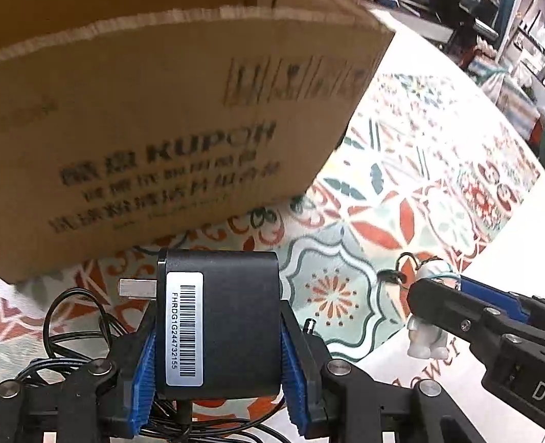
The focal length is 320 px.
Input: How much larger is the depth of the surface at (x=474, y=288) than that of the surface at (x=224, y=378)?
Output: approximately 5.4 cm
Input: is the surface at (x=165, y=266) closer than 5 cm to the camera
Answer yes or no.
Output: no
Input: Tell me the depth offset from the surface at (x=6, y=362) to the surface at (x=57, y=30).
Output: approximately 2.5 cm
Input: Tell me the distance from the viewpoint to the surface at (x=357, y=111).
Output: approximately 34.9 cm
Input: How far is the surface at (x=92, y=180) to the surface at (x=224, y=378)?
Output: approximately 9.7 cm
Input: How far does the camera sit from the surface at (x=92, y=180)?
Output: approximately 11.9 cm
